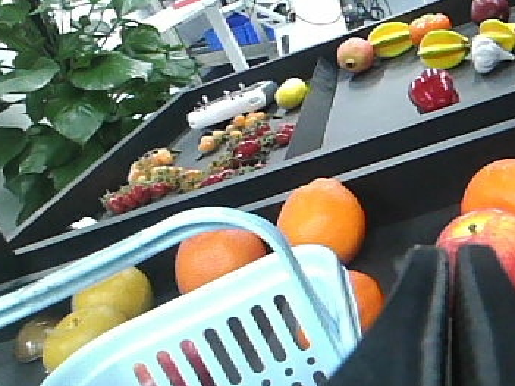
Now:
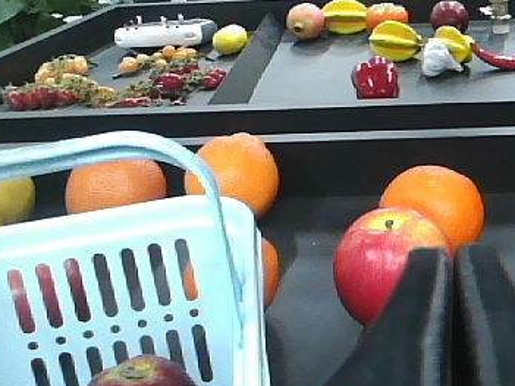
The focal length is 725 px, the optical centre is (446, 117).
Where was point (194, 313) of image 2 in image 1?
[311, 361]
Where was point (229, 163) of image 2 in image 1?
[312, 211]
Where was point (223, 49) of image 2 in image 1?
[287, 104]
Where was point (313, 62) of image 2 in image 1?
[372, 92]
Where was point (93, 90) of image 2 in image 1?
[180, 176]
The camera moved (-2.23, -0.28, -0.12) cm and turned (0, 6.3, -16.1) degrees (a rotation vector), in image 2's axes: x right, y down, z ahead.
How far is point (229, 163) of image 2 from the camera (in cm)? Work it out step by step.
Match in image 1: (312, 211)
Lens distortion: small
Without the rotation = (312, 211) rotated by (0, -6.3, 16.1) degrees = (207, 160)
Parallax in x = 207 − 229 = -22 px
Pixels from centre = 207 − 446 = -239 px
Depth = (focal length × move right − pixels from centre × move ahead) ÷ parallax = (725 × (-2.23) − (-239) × (-0.12)) ÷ (-22) = (-1616.75 − 28.68) ÷ (-22) = -1645.43 ÷ (-22) = 74.8 cm
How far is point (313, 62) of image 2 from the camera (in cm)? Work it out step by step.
Match in image 1: (372, 92)
Lens distortion: small
Without the rotation = (372, 92) rotated by (0, -6.3, 16.1) degrees = (301, 60)
Parallax in x = 301 − 313 = -12 px
Pixels from centre = 301 − 446 = -145 px
Depth = (focal length × move right − pixels from centre × move ahead) ÷ parallax = (725 × (-2.23) − (-145) × (-0.12)) ÷ (-12) = (-1616.75 − 17.4) ÷ (-12) = -1634.15 ÷ (-12) = 136.2 cm
